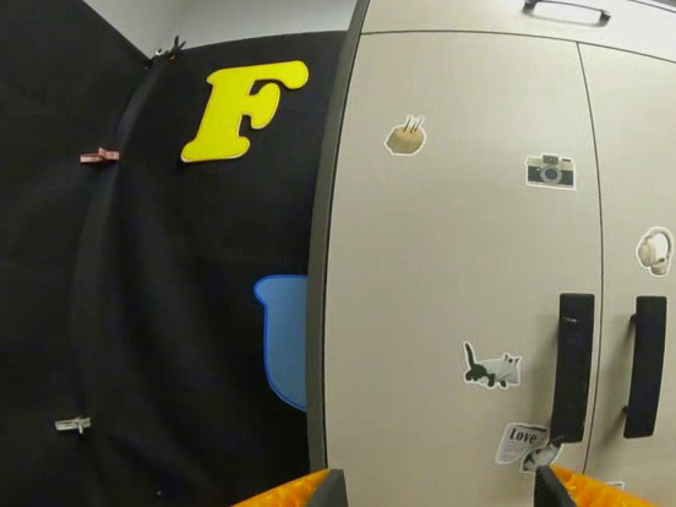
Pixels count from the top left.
how far away is the spot at pixel [147, 409] from the camera in this shot
Answer in inches. Just the number.
Answer: 31.9
how far away is the spot at pixel [485, 94] from the camera in this shot
Answer in inches. Just the number.
Answer: 13.9
how far away is the small black handle at [566, 11] from the camera in this shot
Answer in inches. Just the number.
Answer: 13.7
how far away is the spot at pixel [551, 132] from the camera in this shot
Answer in inches. Just the number.
Answer: 12.9
how far away is the spot at pixel [530, 202] from the camera in this shot
Answer in inches. Just the number.
Answer: 12.7
how far away is the spot at pixel [277, 311] from the camera in this shot
Answer in inches. Just the number.
Answer: 30.4
What's the distance to the spot at pixel [393, 185] from the camera position, in inches? Just the number.
Answer: 14.1
How far back from the lens is the spot at pixel [119, 243], in inches? Just the number.
Answer: 33.7
